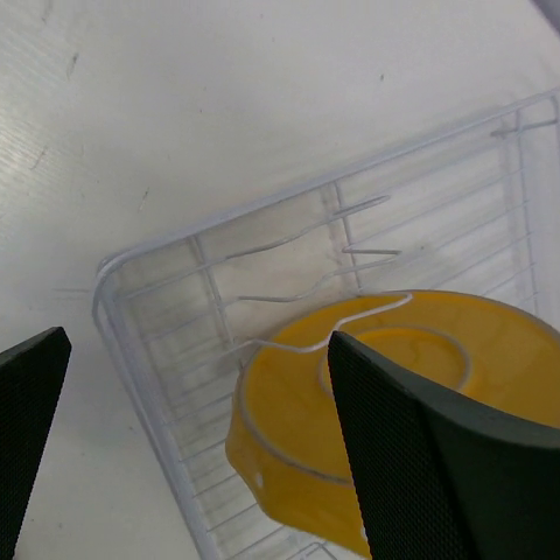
Q: The orange-yellow dotted plate at column 476, row 344 remains still. In the picture, must the rack at column 461, row 209 travel down or up to get to it?
A: down
Q: What's the sideways direction that gets the gripper in line with the orange-yellow dotted plate at column 476, row 344?
A: right
Q: which side of the image does the rack at column 461, row 209 need to move toward to line up with the gripper?
A: left
Q: To reach the rack at column 461, row 209, which is stationary, would the orange-yellow dotted plate at column 476, row 344 move closer to the camera or farther from the camera?
A: farther
